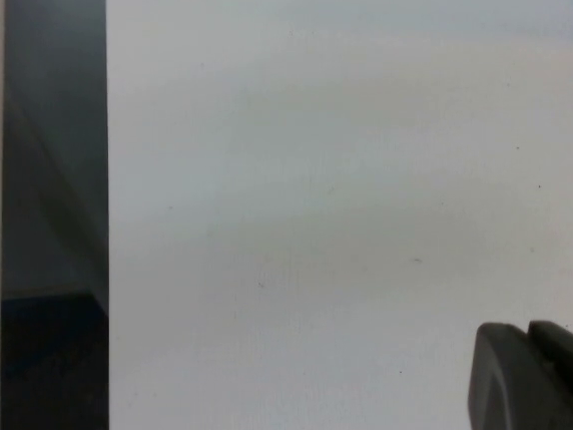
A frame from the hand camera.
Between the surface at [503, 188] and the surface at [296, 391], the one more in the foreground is the surface at [296, 391].
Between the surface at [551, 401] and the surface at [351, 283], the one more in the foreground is the surface at [551, 401].
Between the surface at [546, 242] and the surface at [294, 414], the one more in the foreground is the surface at [294, 414].
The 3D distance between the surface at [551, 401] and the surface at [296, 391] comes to 23 cm.
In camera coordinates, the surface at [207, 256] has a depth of 34 cm.
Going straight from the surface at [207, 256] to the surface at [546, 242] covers 19 cm.
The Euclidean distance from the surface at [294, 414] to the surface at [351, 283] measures 8 cm.
